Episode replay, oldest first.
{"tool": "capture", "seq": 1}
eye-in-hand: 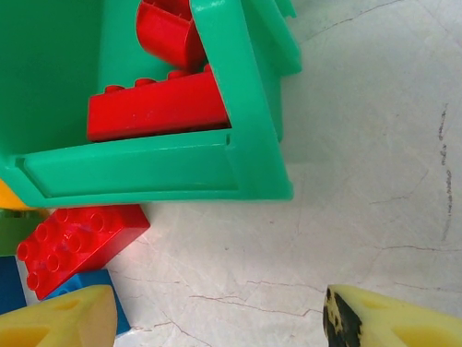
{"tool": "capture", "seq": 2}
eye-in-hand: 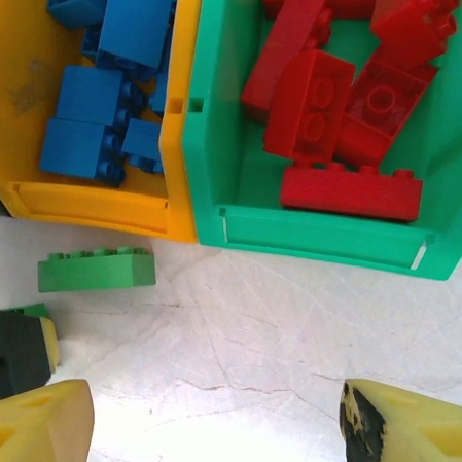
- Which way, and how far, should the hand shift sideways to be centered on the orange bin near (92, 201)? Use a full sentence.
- With respect to the gripper tips, the lateral displacement of the orange bin near (92, 201) is 2.6 inches to the left.
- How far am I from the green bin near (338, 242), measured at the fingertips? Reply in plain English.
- Distance from the fingertips to the green bin near (338, 242): 4.7 inches.
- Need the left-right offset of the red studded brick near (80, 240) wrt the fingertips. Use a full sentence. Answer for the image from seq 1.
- Compared with the fingertips, the red studded brick near (80, 240) sits off to the side by 2.4 inches to the left.
